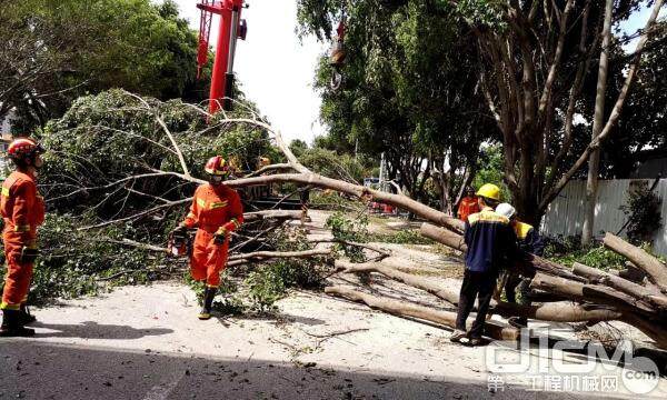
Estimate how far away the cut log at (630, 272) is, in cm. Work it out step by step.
Opposite edges: (620, 270), (643, 283)
True span ≈ 24.9 cm
Span in the image = √((643 - 620)² + (283 - 270)²) = 26 px
Focal length ≈ 480 px
Distance from the camera = focal length · true span / span in the image = 480 · 24.9 / 26 = 459.7 cm
